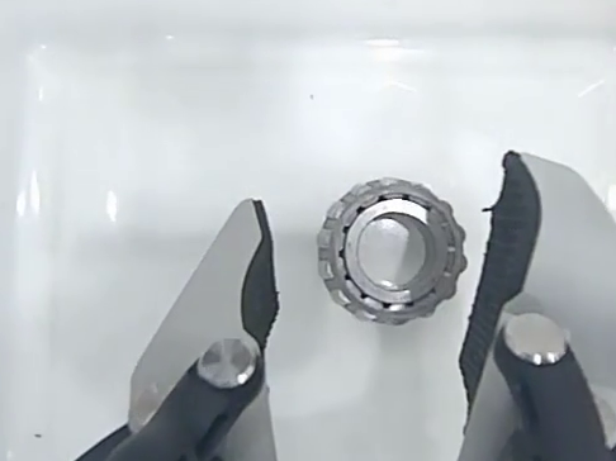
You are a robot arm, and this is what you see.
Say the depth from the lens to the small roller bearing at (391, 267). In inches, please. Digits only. 6
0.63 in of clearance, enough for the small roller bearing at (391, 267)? No.
